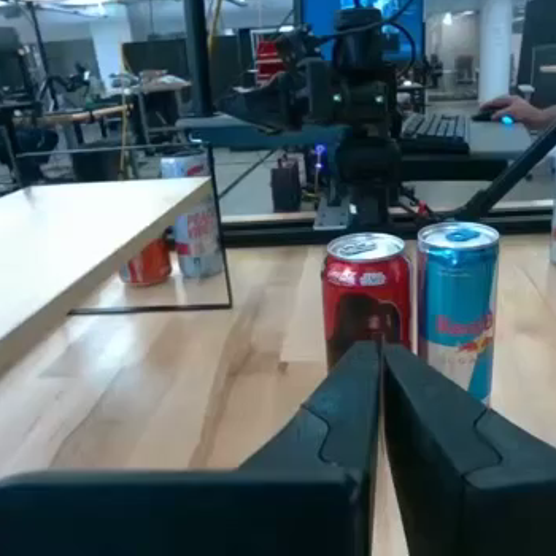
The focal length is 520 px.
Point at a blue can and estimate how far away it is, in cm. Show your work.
Location: (459, 245)
Opposite edges: (418, 312), (494, 312)
Apparent size = 494 - 418 = 76 px
Physical size ≈ 4.9 cm
Distance from the camera = focal length * physical size / apparent size = 520 * 4.9 / 76 = 33.5 cm
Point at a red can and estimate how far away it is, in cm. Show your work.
Location: (367, 272)
Opposite edges: (323, 303), (410, 296)
Apparent size = sqrt((410 - 323)^2 + (303 - 296)^2) = 87 px
Physical size ≈ 6.0 cm
Distance from the camera = focal length * physical size / apparent size = 520 * 6.0 / 87 = 35.9 cm
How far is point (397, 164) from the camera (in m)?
0.71
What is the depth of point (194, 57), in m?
1.16
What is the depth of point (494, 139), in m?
1.15
